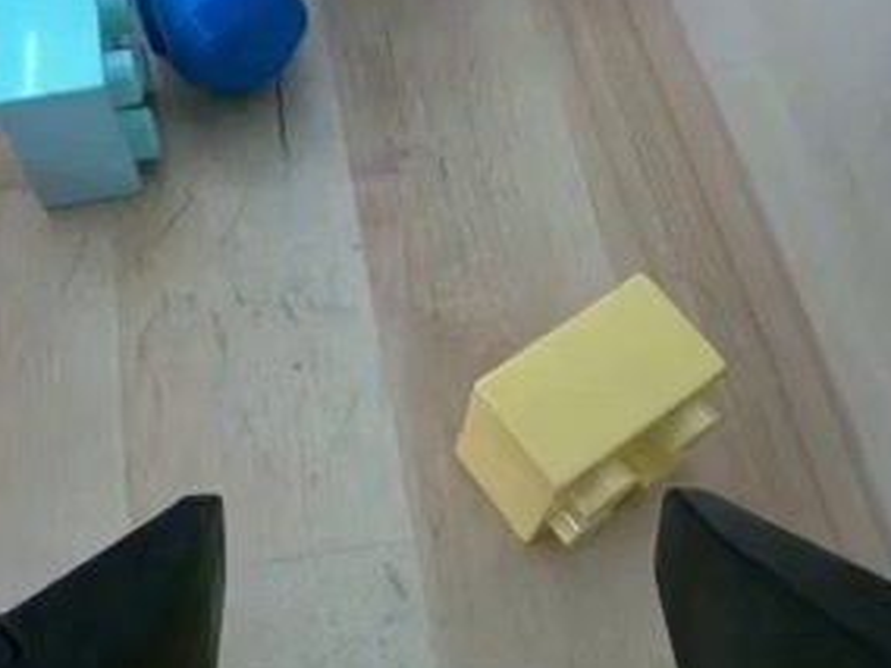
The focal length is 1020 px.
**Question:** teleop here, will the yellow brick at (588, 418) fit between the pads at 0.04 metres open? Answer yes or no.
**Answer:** Yes

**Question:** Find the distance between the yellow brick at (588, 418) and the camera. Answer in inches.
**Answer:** 5.5

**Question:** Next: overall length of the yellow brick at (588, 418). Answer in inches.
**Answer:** 1.6

